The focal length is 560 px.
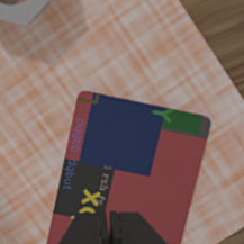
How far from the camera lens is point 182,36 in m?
0.220

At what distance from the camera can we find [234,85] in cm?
22.5

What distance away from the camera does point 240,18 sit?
0.220 m

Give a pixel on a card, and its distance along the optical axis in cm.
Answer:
(128, 168), 22.8 cm

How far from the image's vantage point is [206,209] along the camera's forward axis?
0.234 metres

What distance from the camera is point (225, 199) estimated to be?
234mm

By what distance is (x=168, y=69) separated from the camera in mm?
222

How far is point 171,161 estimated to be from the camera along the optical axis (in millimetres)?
228

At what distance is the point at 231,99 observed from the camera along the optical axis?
22.6 centimetres
